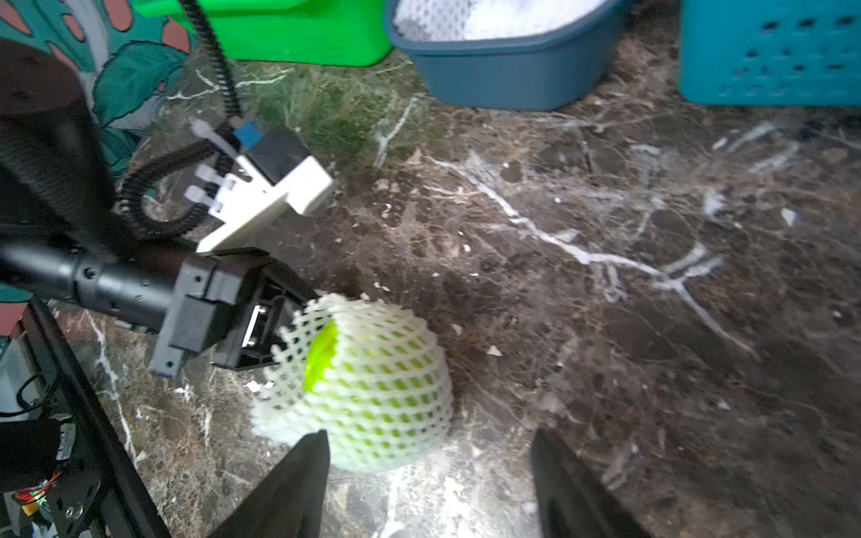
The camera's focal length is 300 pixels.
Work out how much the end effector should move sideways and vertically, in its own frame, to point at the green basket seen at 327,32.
Left 8.9 cm and up 14.8 cm.
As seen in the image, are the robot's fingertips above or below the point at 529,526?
Above.
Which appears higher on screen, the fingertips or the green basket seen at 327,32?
The green basket seen at 327,32.
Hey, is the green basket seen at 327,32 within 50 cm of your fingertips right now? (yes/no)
Yes.
